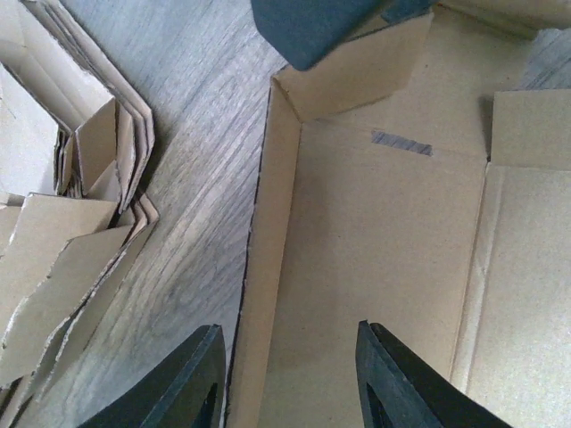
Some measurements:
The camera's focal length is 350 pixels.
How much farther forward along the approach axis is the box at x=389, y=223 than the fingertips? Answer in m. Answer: 0.075 metres
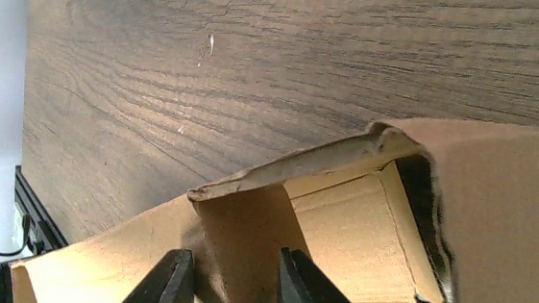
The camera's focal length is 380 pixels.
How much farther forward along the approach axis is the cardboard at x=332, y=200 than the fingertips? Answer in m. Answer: 0.059 metres
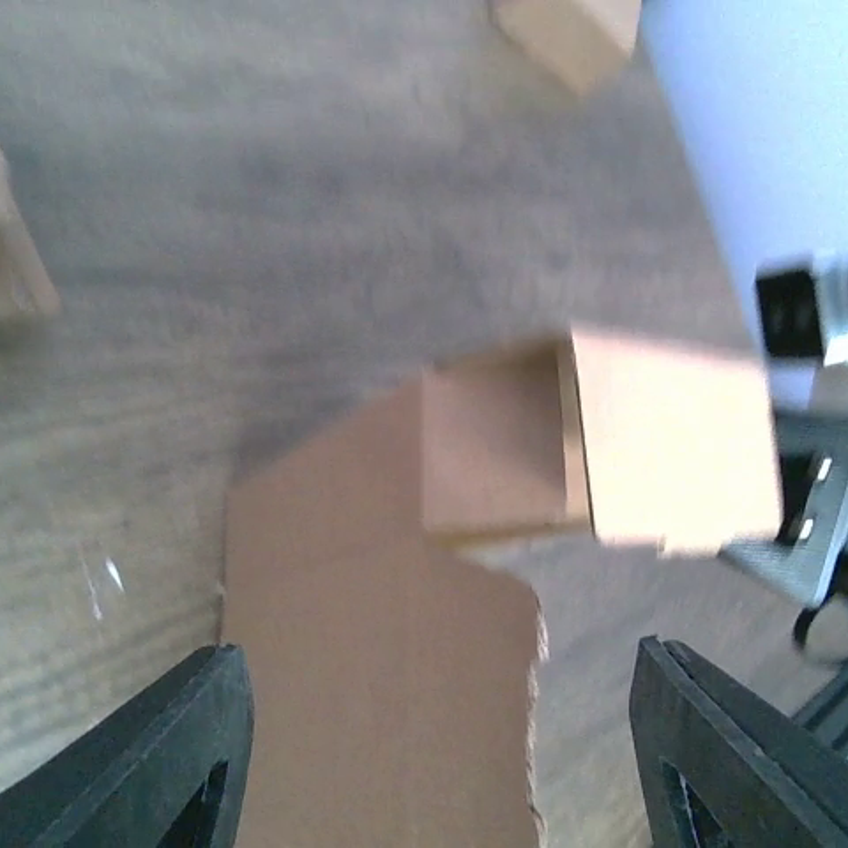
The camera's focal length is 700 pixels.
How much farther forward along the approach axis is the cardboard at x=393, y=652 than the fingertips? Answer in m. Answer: 0.074 metres
